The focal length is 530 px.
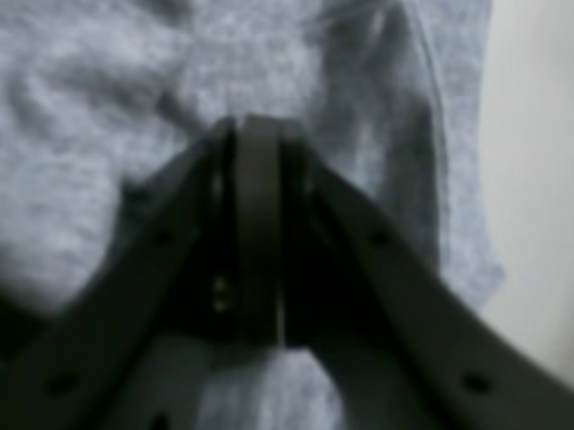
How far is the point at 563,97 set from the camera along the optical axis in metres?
0.138

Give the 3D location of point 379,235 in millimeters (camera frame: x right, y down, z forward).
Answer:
(14, 3, 84)

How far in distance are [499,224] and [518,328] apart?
0.031m

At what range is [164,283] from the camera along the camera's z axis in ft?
0.243

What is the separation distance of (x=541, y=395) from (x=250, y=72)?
0.277 ft

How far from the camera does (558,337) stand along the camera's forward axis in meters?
0.152

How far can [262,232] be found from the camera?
98 millimetres

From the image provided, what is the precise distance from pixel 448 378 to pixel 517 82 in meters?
0.096

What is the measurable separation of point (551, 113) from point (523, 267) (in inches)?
1.60

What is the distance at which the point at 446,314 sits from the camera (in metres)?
0.068

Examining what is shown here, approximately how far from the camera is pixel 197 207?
0.090 metres

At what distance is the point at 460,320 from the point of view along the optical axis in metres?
0.067

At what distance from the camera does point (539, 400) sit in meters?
0.057

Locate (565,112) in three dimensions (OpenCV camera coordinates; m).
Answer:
(0.072, -0.027, 0.139)

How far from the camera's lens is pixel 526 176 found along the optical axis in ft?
0.449

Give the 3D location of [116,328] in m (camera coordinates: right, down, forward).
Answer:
(-0.021, 0.014, 0.066)
